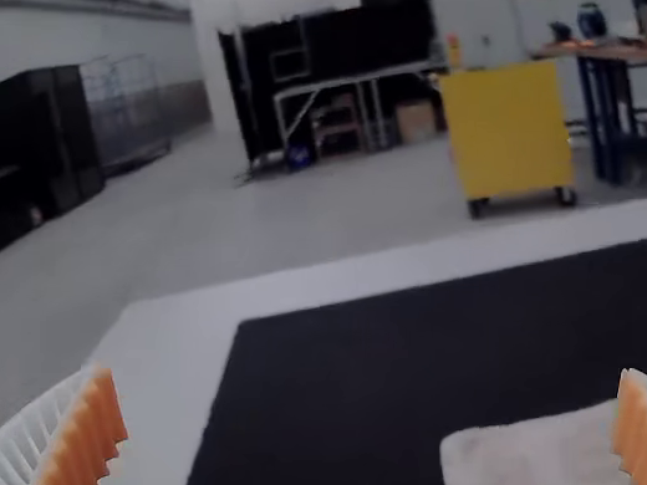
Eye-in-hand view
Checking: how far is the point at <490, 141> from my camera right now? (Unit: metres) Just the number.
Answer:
3.96
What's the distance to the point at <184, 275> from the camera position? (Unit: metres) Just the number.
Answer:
4.53
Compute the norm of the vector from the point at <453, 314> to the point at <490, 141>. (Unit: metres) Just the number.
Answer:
3.34
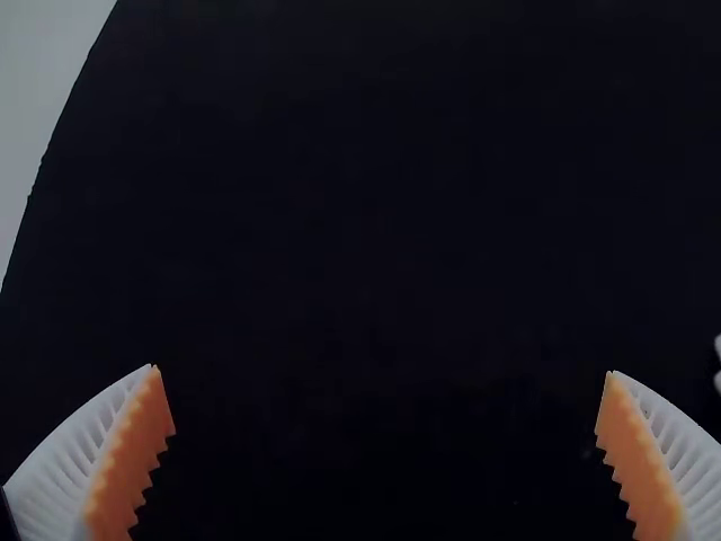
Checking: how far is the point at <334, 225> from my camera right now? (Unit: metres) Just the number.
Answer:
0.31
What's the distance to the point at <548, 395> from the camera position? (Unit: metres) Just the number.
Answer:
0.25
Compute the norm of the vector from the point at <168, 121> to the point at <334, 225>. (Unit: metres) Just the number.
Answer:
0.15
